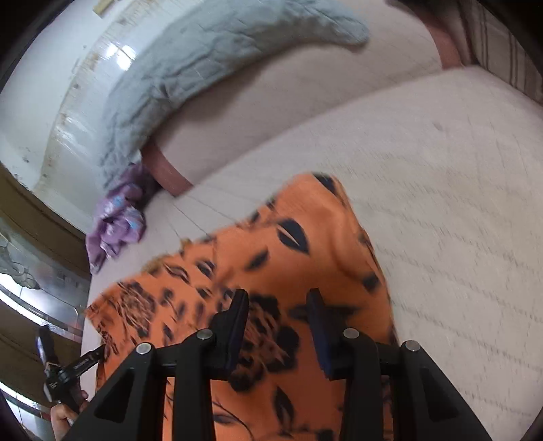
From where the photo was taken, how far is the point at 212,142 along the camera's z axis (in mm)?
350

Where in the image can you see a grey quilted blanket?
(210, 58)

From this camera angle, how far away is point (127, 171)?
1.360 feet

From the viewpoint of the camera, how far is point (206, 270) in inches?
6.64

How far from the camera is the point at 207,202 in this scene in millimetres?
330

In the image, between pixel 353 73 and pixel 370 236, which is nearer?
pixel 370 236

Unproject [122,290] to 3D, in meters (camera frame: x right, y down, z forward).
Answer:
(-0.200, 0.068, 0.214)

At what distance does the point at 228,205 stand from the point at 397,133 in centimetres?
24.1

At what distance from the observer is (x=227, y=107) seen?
11.92 inches

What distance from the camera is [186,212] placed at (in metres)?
0.36

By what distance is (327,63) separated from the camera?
0.24m

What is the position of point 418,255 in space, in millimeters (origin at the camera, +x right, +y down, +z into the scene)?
(104, 12, 127)

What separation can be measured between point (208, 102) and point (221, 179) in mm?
144

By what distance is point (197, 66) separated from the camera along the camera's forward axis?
0.21m

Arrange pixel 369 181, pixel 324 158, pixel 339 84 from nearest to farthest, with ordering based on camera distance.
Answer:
pixel 369 181
pixel 324 158
pixel 339 84

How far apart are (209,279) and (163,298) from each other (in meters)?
0.08

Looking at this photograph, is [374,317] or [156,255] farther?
[156,255]

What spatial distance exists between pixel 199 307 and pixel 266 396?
0.09m
